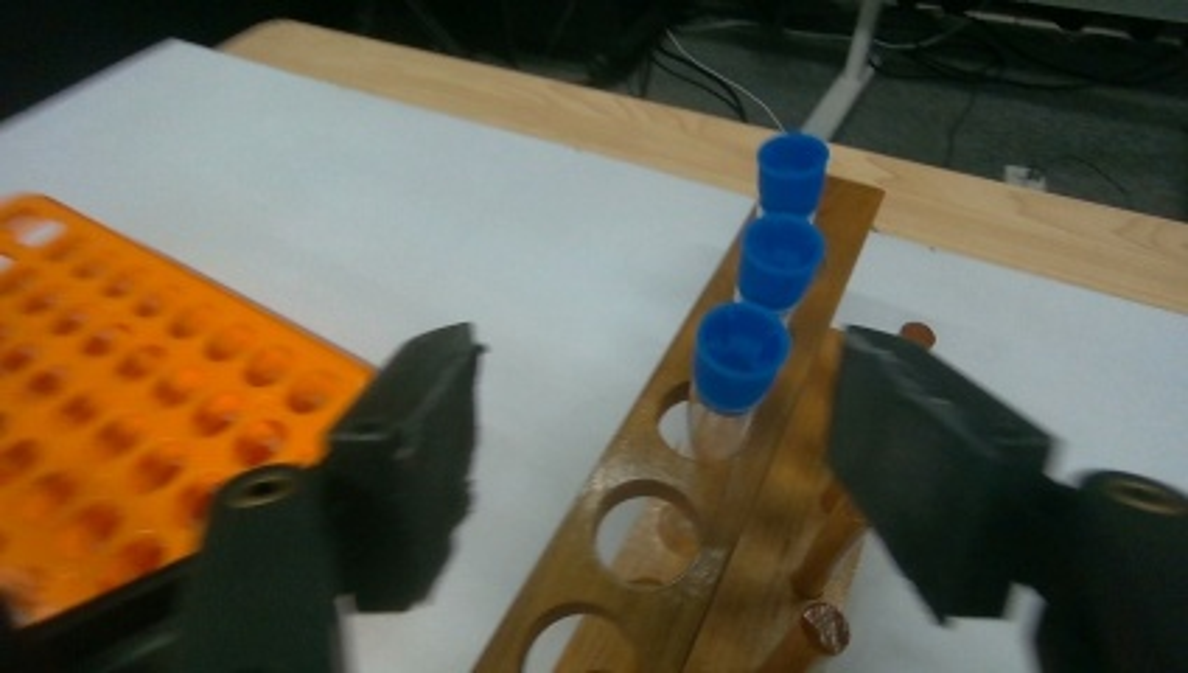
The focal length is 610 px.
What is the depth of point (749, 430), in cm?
13.9
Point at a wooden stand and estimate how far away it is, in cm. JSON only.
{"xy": [671, 626], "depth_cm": 11.5}
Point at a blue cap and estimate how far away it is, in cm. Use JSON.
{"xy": [743, 343], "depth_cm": 11.0}
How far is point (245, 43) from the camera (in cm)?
54.6
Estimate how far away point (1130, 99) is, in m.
1.42
